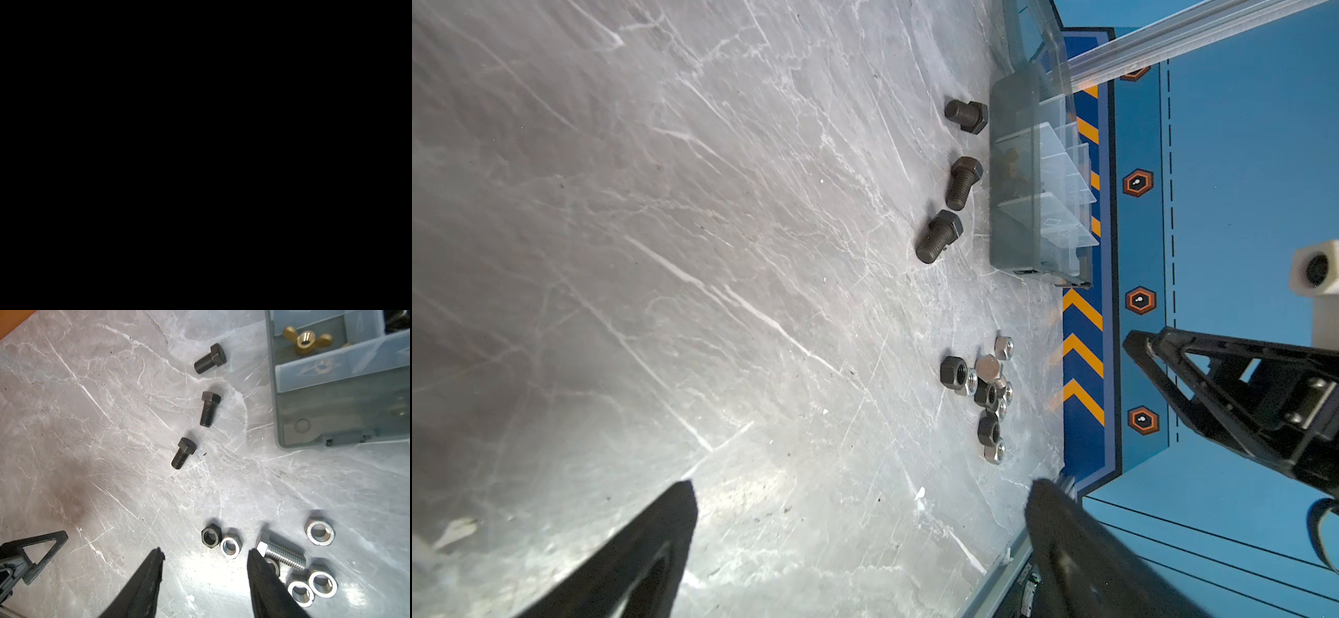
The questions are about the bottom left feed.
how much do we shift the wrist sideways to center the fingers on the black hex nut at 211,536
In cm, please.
1.2 centimeters to the right.
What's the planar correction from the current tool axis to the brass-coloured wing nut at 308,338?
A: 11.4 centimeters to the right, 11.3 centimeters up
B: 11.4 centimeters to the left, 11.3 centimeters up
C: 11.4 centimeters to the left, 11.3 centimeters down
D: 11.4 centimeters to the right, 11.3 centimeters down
A
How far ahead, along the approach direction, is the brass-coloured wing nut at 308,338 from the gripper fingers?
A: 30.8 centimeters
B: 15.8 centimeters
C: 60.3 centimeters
B
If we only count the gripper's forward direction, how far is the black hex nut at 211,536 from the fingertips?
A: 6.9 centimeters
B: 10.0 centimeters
B
